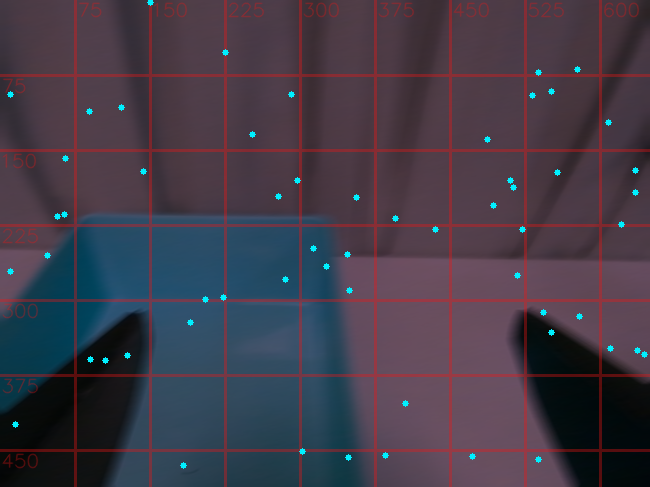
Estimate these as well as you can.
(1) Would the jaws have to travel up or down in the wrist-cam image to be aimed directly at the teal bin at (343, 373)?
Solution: down
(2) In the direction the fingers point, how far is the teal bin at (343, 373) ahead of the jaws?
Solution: around 11.4cm
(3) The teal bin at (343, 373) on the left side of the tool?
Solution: no
